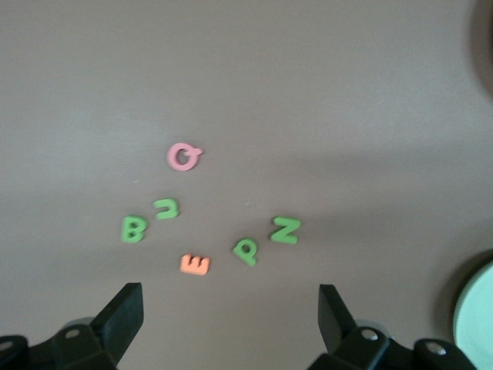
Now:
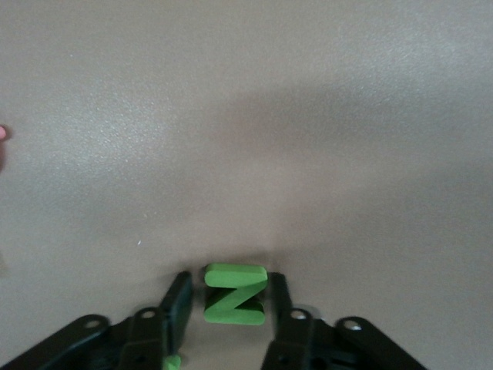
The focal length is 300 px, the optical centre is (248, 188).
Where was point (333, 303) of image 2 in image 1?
[325, 238]
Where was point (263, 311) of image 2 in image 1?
[296, 237]
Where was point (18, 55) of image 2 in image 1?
[215, 123]
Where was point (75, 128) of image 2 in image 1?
[231, 153]
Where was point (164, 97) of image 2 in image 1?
[268, 145]
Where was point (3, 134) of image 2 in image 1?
[201, 152]
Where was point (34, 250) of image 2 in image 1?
[201, 202]
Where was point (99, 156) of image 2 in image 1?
[238, 165]
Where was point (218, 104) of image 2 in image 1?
[289, 150]
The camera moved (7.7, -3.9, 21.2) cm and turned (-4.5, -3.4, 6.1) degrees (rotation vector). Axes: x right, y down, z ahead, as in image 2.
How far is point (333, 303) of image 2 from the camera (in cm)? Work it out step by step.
Match in image 1: (325, 238)
Lens distortion: small
With the camera's turn undone = (325, 238) rotated by (4.5, 3.4, -6.1) degrees = (347, 205)
Parallax in y = 205 - 303 = -98 px
Pixels from centre = 205 - 188 = 17 px
Depth = (focal length · move down - pixels from centre · move ahead) / parallax = (300 · (-3.9) - 17 · 21.2) / (-98) = (-1170 - 360.4) / (-98) = -1530.4 / (-98) = 15.6 cm
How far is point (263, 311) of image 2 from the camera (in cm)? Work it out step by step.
Match in image 1: (296, 237)
Lens distortion: small
With the camera's turn undone = (296, 237) rotated by (4.5, 3.4, -6.1) degrees = (318, 207)
Parallax in y = 207 - 311 = -104 px
Pixels from centre = 207 - 188 = 19 px
Depth = (focal length · move down - pixels from centre · move ahead) / parallax = (300 · (-3.9) - 19 · 21.2) / (-104) = (-1170 - 402.8) / (-104) = -1572.8 / (-104) = 15.1 cm
